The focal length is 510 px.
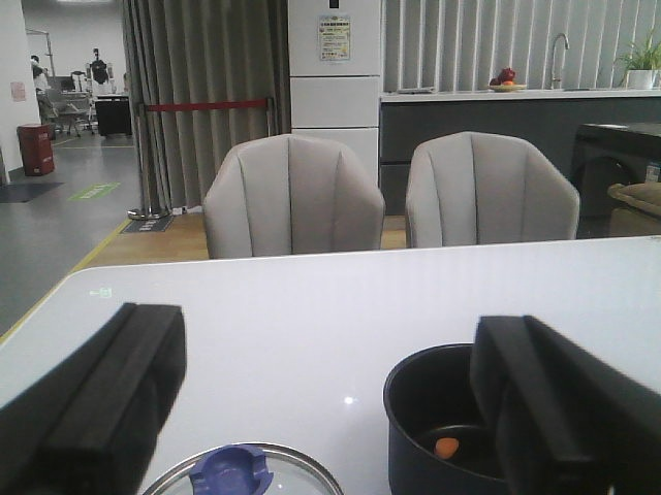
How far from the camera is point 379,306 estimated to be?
0.748 metres

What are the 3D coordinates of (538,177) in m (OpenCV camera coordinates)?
(0.571, -0.129, 1.405)

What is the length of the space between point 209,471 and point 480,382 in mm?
326

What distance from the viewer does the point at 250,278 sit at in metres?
0.852

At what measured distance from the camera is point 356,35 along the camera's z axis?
124.14 inches

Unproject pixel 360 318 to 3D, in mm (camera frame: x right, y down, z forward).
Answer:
(42, 132, 713)

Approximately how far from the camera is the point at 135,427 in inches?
3.52

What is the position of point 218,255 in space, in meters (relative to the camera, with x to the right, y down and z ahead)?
(-0.296, 0.080, 1.326)

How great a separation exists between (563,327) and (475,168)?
0.847 metres

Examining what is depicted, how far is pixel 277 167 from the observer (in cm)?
142.5

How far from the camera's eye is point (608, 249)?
97.0 cm

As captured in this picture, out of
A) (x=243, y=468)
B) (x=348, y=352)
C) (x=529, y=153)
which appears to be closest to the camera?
(x=243, y=468)

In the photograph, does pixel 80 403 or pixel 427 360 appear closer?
pixel 80 403

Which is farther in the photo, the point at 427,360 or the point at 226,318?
the point at 226,318

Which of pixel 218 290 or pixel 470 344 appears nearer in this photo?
pixel 470 344

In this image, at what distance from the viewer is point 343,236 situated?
139.8 cm

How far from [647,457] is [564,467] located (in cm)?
1.1

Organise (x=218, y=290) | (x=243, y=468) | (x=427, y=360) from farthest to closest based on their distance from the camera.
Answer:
(x=218, y=290) → (x=427, y=360) → (x=243, y=468)

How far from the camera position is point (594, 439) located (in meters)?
0.077

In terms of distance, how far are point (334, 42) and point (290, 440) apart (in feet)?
9.848

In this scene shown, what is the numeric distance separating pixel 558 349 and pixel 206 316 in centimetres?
67.7

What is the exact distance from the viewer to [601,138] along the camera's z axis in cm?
224.1
